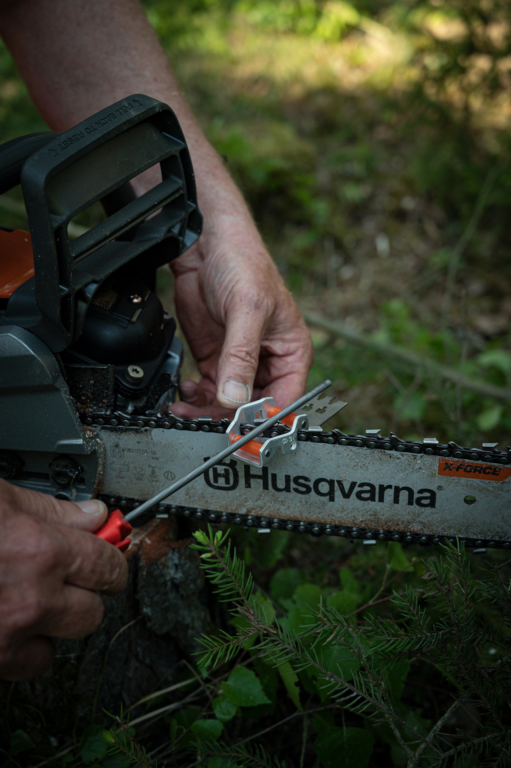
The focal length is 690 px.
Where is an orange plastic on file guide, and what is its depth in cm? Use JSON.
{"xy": [254, 443], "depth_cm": 43.0}
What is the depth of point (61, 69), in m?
0.60
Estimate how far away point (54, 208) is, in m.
0.38
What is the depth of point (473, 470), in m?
0.43
